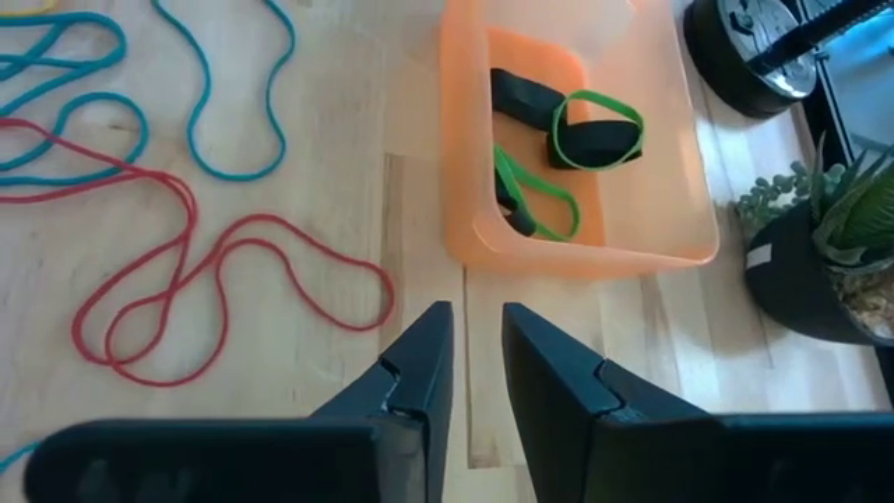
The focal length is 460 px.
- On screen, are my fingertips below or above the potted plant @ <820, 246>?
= below
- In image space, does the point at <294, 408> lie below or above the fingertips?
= below
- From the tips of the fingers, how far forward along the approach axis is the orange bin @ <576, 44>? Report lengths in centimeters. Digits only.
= 25.2
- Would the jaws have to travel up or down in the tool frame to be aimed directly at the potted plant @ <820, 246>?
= down
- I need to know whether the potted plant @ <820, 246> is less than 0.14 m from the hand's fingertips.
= nope
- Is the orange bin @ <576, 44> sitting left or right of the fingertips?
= right
